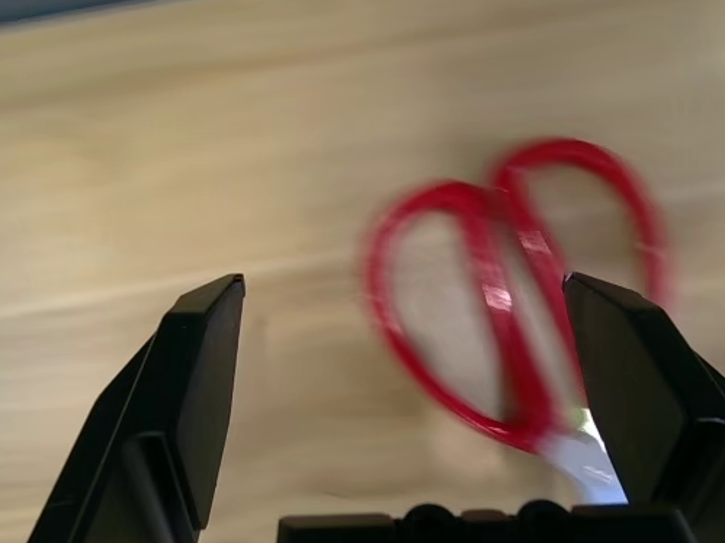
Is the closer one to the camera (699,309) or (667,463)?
(667,463)

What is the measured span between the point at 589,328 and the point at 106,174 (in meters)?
0.17

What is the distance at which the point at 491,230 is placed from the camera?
18.2cm

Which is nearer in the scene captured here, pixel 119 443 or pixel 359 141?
pixel 119 443

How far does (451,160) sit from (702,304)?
3.52 inches

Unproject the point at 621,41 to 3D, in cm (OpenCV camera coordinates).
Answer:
(8.4, -7.5, 18.4)

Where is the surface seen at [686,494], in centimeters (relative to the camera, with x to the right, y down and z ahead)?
(4.9, 3.4, 8.3)

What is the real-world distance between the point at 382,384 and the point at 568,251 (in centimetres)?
7.2

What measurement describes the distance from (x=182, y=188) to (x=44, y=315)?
67mm

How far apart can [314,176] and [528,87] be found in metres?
0.08

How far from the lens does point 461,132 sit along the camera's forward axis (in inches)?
7.46

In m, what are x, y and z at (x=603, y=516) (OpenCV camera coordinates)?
(0.026, 0.027, 0.060)

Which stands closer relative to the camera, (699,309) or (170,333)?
(170,333)

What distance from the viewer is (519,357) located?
6.88 inches

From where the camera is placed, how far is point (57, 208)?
8.42 inches

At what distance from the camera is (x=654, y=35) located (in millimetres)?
182

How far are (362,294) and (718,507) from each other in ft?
0.41

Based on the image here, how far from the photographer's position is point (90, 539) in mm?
74

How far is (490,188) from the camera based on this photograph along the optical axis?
0.609 feet

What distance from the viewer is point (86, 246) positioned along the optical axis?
0.21 metres

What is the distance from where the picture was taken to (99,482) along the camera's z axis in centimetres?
8.1
